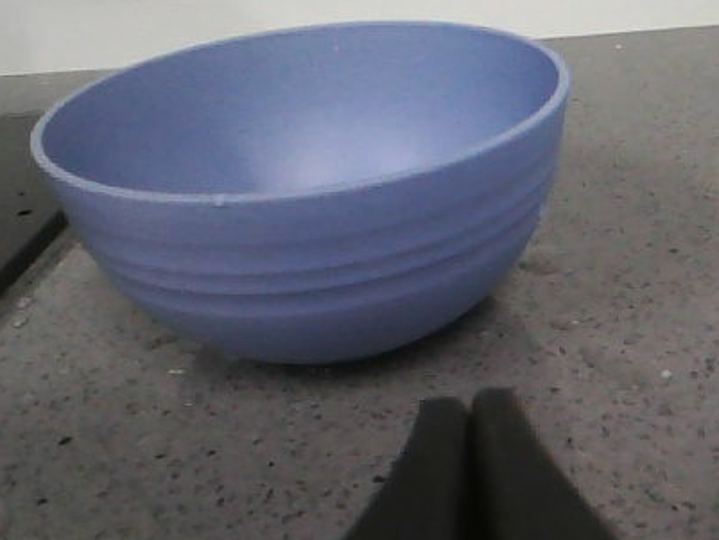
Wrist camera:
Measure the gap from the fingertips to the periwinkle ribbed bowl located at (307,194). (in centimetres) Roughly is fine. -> 9
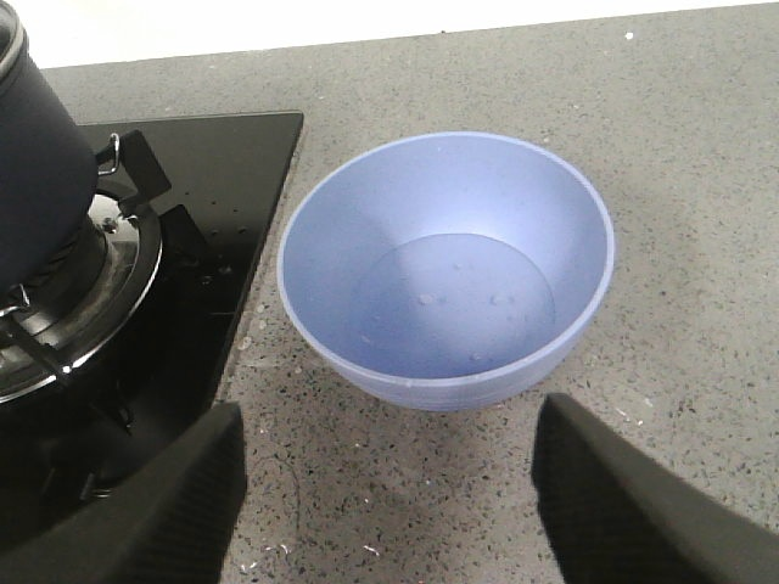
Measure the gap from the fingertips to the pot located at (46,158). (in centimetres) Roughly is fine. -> 25
